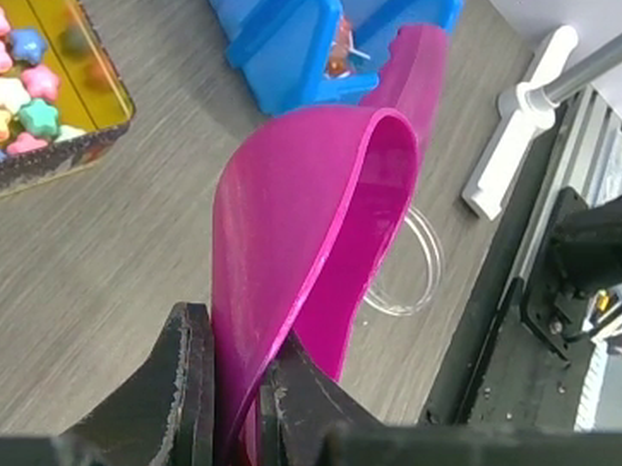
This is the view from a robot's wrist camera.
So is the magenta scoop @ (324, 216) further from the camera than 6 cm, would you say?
Yes
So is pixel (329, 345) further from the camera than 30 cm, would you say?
No
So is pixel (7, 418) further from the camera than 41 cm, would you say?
No
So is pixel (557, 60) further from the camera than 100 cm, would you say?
No
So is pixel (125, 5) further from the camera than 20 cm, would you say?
Yes
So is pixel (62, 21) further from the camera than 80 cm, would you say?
No
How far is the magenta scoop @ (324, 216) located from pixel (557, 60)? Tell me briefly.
Roughly 76.1 cm.
